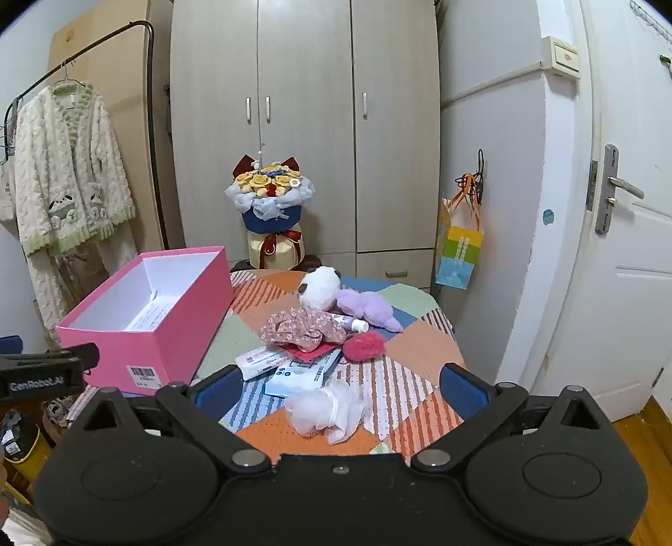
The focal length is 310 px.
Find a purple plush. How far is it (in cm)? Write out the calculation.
Position in the image: (369, 305)
Edges: (338, 293), (393, 317)
Apparent span = √((393 − 338)² + (317 − 293)²) = 60 px
Physical span ≈ 10.1 cm
Depth = focal length × physical span / apparent span = 310 × 10.1 / 60 = 52.2 cm
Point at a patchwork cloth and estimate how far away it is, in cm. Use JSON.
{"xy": [407, 416], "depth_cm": 35.2}
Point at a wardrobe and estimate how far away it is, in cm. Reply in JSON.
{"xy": [332, 84], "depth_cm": 96.2}
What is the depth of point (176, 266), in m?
0.57
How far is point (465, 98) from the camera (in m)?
0.89
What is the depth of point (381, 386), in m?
0.40
